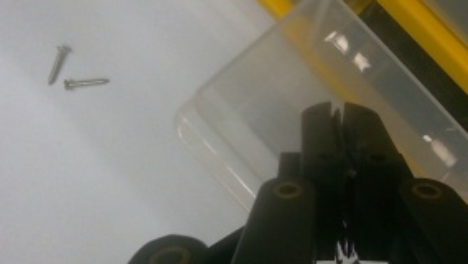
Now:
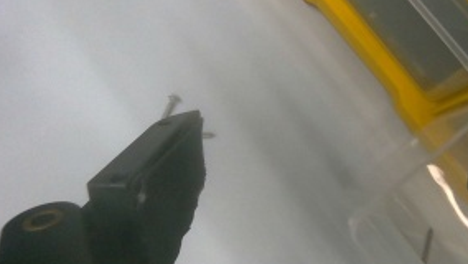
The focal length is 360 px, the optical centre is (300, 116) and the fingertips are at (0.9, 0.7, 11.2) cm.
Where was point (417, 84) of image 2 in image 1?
out of view
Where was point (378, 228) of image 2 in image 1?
[193, 124]
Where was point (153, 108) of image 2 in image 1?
[44, 60]
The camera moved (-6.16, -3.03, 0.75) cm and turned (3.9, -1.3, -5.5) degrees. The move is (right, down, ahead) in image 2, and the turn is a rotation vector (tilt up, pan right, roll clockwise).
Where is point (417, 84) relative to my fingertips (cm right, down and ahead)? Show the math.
Same point in image 1: out of view, so can't triangulate
Depth ~ 21.3 cm
Right of the camera = (x - centre x) * depth / focal length = (417 - 300) * 21.3 / 360 = 6.9 cm
Down from the camera = (y - centre y) * depth / focal length = (84 - 116) * 21.3 / 360 = -1.9 cm
From the fingertips = (right, down, depth) - fingertips = (6.9, -1.9, 21.3) - (0.9, 0.7, 11.2) = (6.0, -2.6, 10.1) cm
If I closed now, would that point be between the fingertips? no
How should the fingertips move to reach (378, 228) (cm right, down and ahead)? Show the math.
Same point in image 1: (193, 124)
Lens distortion: small
With the camera's turn undone = (193, 124) rotated by (-3.9, 1.3, 5.5) degrees = (200, 139)
Shift in x = 200 - 378 = -178 px
Pixels from centre = 200 - 300 = -100 px
Depth = (focal length * move right - pixels from centre * move ahead) / shift = (360 * (-6.16) - (-100) * 0.75) / (-178) = (-2217.6 - (-75)) / (-178) = -2142.6 / (-178) = 12.0 cm
Right of the camera = (x - centre x) * depth / focal length = (378 - 300) * 12.0 / 360 = 2.6 cm
Down from the camera = (y - centre y) * depth / focal length = (228 - 116) * 12.0 / 360 = 3.7 cm
From the fingertips = (right, down, depth) - fingertips = (2.6, 3.7, 12.0) - (0.9, 0.7, 11.2) = (1.7, 3.0, 0.8) cm
If I closed now, would that point be between the fingertips? no
